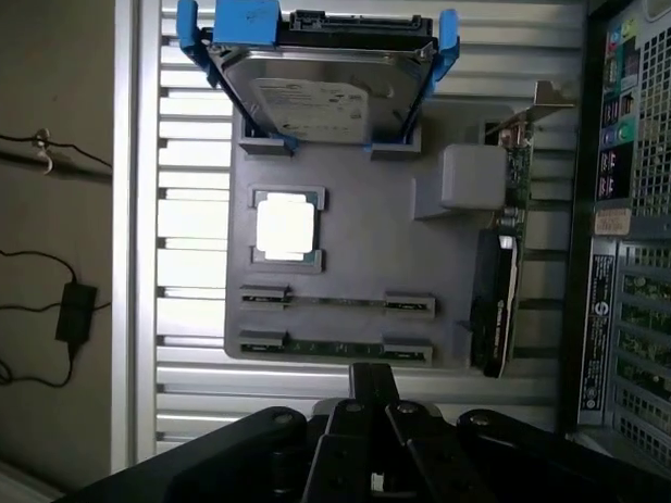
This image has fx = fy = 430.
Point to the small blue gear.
not found
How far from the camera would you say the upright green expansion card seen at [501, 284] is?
26 cm
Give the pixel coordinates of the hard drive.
[322, 92]
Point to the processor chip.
[286, 227]
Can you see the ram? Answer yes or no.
yes
